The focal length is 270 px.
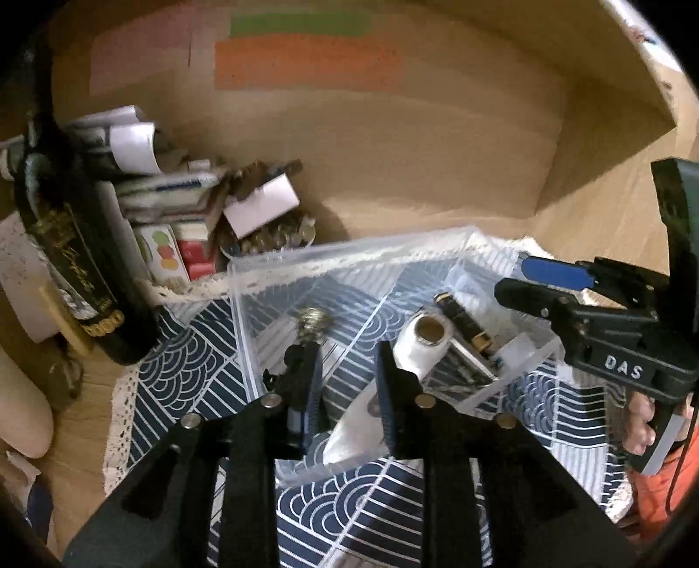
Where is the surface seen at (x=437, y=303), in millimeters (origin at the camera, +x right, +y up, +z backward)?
(94, -22, -276)

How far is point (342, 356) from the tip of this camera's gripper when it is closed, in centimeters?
9.6

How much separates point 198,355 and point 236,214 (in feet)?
0.446

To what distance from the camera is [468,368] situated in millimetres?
218

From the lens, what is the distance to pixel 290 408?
3.06 inches

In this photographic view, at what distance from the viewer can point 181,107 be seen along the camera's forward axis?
20.6 cm

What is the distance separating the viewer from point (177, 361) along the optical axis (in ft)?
0.626

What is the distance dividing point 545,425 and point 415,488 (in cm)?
14.2

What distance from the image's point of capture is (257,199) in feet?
0.785

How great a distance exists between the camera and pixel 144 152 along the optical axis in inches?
5.51

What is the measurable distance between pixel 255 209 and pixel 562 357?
379 millimetres

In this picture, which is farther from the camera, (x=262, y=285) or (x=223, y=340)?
(x=262, y=285)

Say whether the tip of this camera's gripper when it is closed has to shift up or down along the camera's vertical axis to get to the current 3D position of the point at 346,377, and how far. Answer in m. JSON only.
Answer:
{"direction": "down", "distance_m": 0.041}

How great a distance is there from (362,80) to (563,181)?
36.5 centimetres

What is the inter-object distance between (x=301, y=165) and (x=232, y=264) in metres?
0.154

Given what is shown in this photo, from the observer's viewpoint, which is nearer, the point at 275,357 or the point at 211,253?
the point at 275,357

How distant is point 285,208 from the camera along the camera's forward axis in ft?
0.821

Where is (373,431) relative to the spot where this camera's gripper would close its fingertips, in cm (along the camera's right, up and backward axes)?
(1.7, -6.4, -2.9)

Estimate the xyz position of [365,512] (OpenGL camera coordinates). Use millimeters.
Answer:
(11, -151, -128)

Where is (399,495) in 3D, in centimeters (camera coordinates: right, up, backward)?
(3.5, -14.5, -13.9)

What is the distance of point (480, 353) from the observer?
0.227 m

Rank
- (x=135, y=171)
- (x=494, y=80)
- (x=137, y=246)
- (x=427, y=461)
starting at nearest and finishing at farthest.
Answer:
(x=427, y=461)
(x=135, y=171)
(x=137, y=246)
(x=494, y=80)

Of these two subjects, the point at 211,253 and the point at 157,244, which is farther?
the point at 211,253

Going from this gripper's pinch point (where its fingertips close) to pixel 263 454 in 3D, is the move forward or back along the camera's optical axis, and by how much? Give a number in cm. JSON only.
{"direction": "back", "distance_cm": 7.4}

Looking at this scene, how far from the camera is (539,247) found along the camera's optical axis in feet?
1.266

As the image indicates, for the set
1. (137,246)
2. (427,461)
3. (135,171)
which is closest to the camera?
(427,461)

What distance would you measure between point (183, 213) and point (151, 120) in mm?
154
